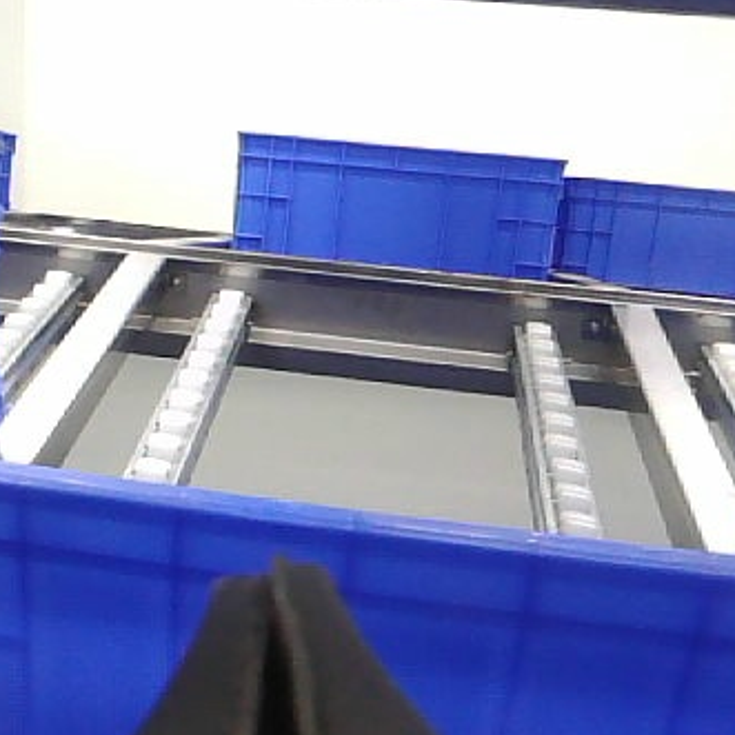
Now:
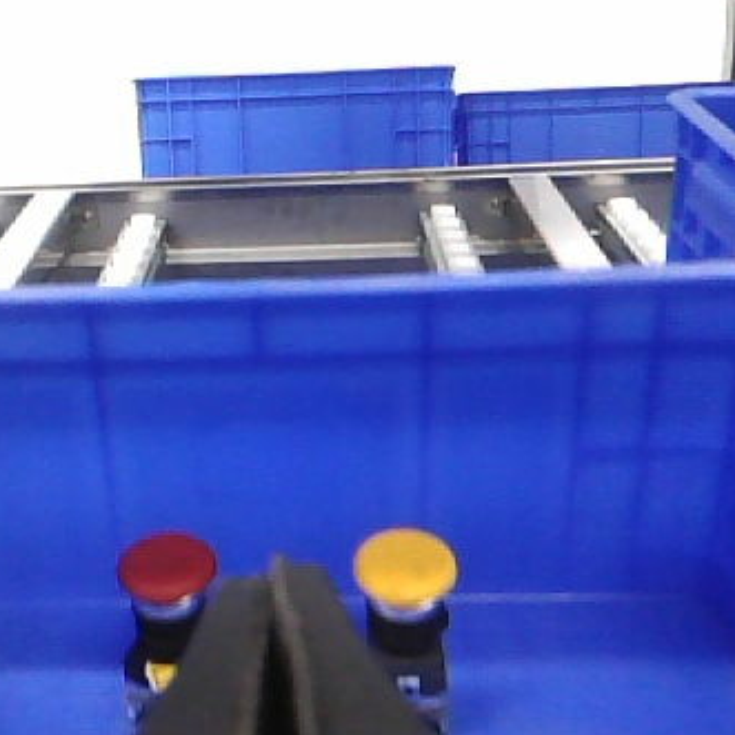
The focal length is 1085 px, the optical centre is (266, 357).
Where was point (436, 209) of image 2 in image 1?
[531, 327]
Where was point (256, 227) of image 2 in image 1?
[344, 317]
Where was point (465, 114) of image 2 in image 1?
[568, 199]
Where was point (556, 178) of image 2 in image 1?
[661, 312]
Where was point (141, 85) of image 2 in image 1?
[244, 138]
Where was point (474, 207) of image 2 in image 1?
[570, 328]
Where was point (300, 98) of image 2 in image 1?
[404, 173]
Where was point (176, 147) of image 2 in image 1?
[272, 205]
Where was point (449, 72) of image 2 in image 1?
[560, 165]
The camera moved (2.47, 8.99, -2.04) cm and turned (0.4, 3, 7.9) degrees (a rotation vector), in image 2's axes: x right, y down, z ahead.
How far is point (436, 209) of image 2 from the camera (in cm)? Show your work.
In image 1: (531, 327)
Lens distortion: small
Without the rotation = (531, 327) rotated by (-0.4, -3, -7.9) degrees = (466, 303)
Disparity in y = 303 - 209 = 94 px
Pixels from centre = 303 - 357 = -54 px
Depth = (focal length × move down - pixels from centre × move ahead) / disparity = (1085 × 8.99 - (-54) × (-2.04)) / 94 = (9754.15 - 110.16) / 94 = 9643.99 / 94 = 102.6 cm
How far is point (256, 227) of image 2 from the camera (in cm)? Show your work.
In image 1: (344, 317)
Lens distortion: small
Without the rotation = (344, 317) rotated by (-0.4, -3, -7.9) degrees = (282, 318)
Disparity in y = 318 - 227 = 91 px
Pixels from centre = 318 - 357 = -39 px
Depth = (focal length × move down - pixels from centre × move ahead) / disparity = (1085 × 8.99 - (-39) × (-2.04)) / 91 = (9754.15 - 79.56) / 91 = 9674.59 / 91 = 106.3 cm
